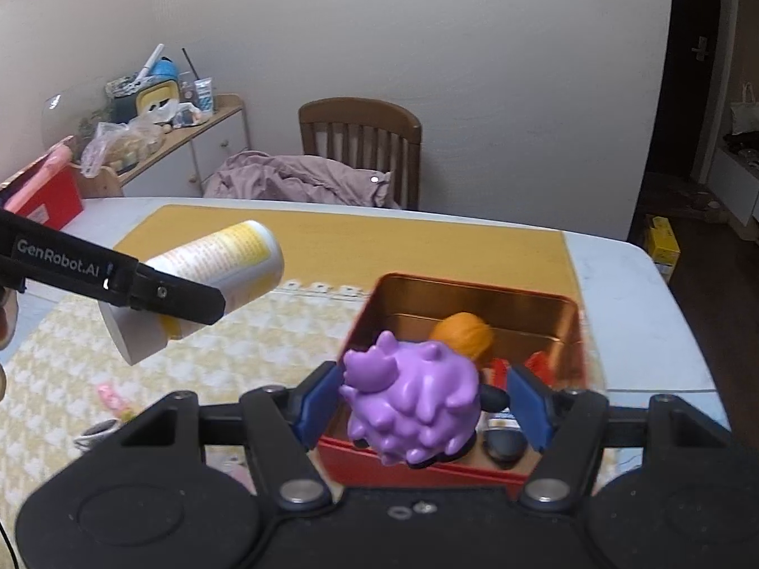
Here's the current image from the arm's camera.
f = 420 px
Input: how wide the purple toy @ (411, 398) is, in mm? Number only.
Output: 42
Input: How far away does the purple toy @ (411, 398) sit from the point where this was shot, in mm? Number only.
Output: 122
